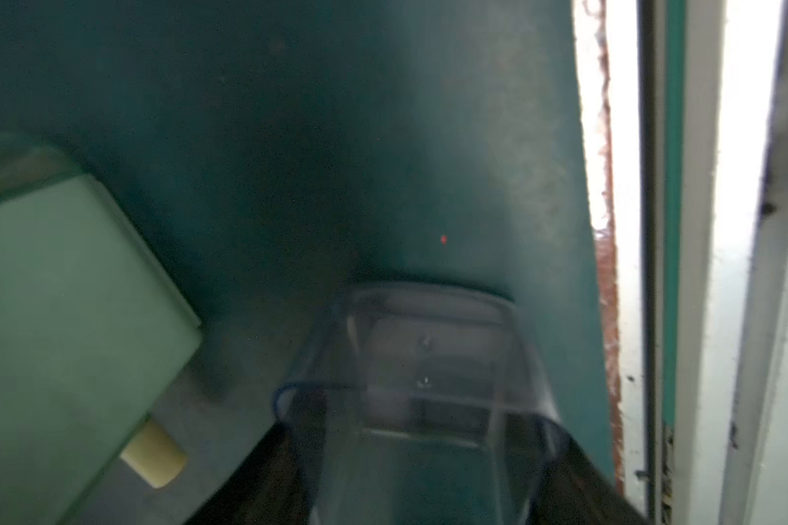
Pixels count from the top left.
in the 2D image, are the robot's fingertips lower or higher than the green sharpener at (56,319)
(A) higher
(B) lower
B
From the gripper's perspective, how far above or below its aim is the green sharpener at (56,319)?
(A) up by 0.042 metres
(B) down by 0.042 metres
A
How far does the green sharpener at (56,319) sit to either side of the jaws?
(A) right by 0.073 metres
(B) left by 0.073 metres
B
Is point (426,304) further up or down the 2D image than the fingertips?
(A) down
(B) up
B
